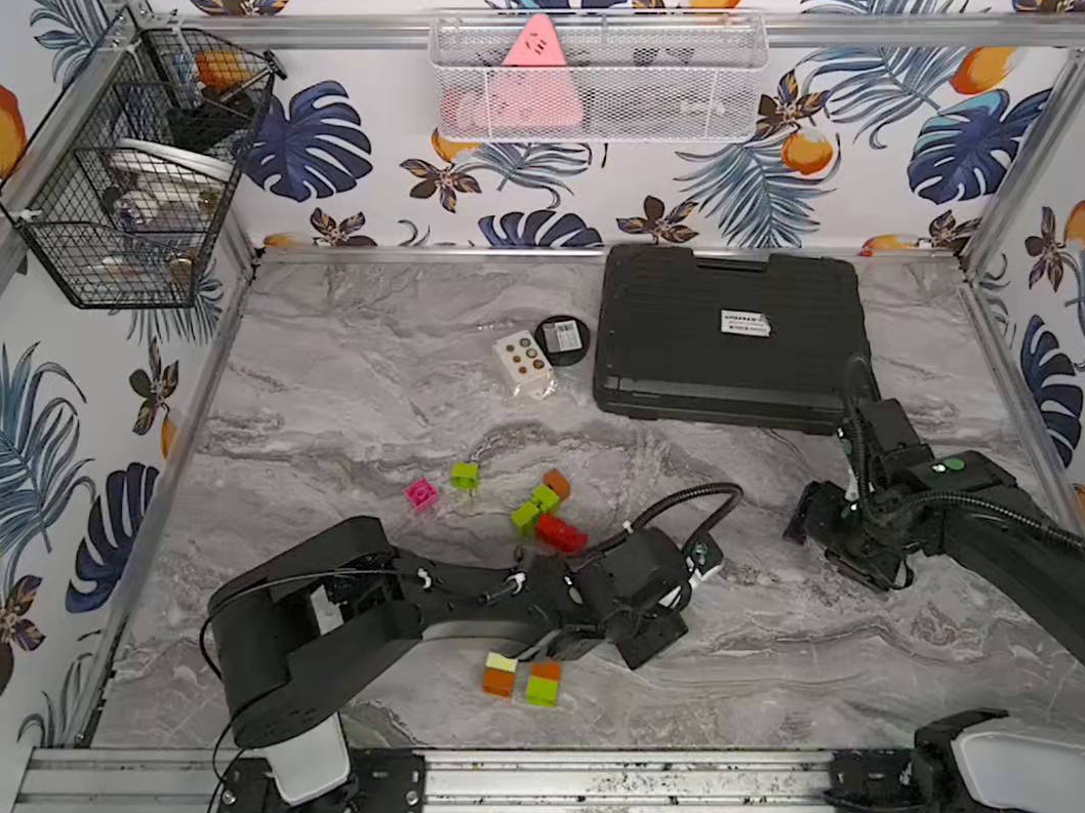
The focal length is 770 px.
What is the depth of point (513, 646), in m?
0.603
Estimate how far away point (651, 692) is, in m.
0.830
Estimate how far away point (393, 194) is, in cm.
120.1
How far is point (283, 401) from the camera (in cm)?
107.0
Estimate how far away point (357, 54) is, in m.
0.954
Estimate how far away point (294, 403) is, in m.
1.066
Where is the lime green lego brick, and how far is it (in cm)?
(541, 693), 80.8 cm
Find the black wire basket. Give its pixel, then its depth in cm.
(120, 196), 85.7 cm
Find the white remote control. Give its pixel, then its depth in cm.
(523, 366), 105.8 cm
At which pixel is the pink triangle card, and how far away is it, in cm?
(531, 90), 92.5 cm
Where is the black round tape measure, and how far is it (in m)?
(563, 338), 1.113 m
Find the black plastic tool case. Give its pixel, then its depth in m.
(673, 334), 1.052 m
